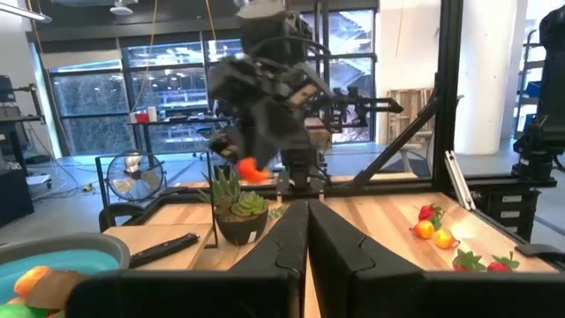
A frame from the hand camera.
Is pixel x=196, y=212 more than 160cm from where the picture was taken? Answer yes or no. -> No.
